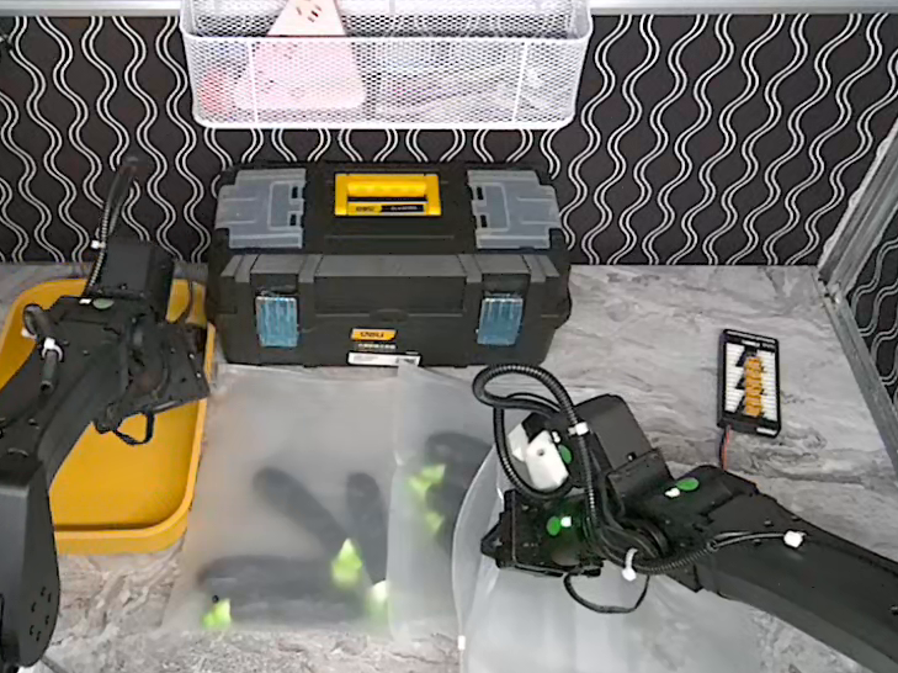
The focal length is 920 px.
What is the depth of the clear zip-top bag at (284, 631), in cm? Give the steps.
Opposite edges: (181, 625), (387, 637)
True span ≈ 20.3 cm
Apparent span = sqrt((387 - 181)^2 + (637 - 625)^2) = 206 px
Depth = focal length * true span / apparent span = 920 * 20.3 / 206 = 90.7 cm
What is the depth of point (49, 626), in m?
0.56
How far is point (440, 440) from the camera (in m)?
1.02
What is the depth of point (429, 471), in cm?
99.8
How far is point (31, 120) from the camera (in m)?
1.10
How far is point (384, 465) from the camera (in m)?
1.01
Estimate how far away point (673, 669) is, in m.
0.89
